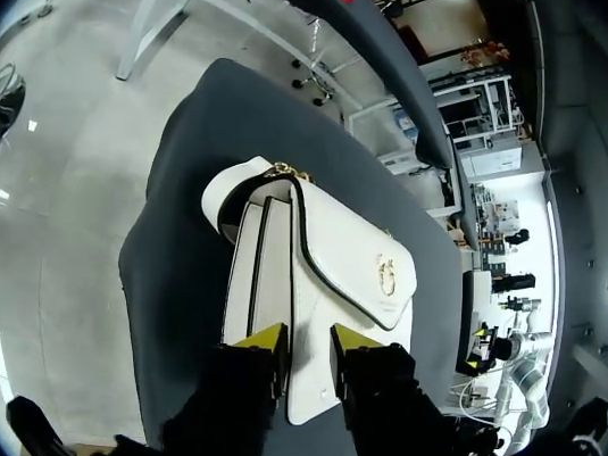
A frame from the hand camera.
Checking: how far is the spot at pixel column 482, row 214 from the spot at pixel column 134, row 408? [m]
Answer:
6.10 m
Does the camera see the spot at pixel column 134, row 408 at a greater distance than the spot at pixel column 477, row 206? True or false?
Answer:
False
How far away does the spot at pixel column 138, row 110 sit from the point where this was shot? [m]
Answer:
0.73 m
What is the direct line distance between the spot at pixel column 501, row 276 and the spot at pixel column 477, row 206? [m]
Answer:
1.70 m
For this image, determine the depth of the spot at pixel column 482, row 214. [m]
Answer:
4.34 m
